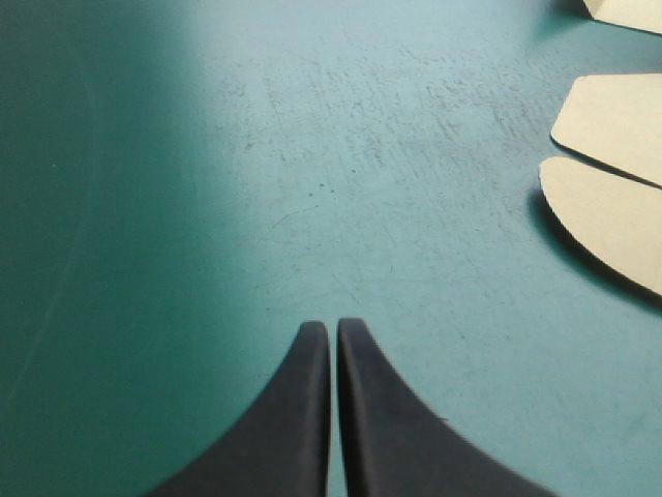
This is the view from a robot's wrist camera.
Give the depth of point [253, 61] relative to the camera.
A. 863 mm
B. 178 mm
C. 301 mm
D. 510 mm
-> D. 510 mm
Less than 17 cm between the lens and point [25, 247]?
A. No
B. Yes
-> A. No
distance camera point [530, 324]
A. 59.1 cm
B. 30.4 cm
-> B. 30.4 cm
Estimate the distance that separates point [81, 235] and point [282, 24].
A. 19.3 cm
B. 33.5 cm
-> B. 33.5 cm
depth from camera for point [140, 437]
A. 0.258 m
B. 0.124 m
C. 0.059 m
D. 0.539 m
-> A. 0.258 m
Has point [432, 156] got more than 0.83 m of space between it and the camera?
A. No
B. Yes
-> A. No
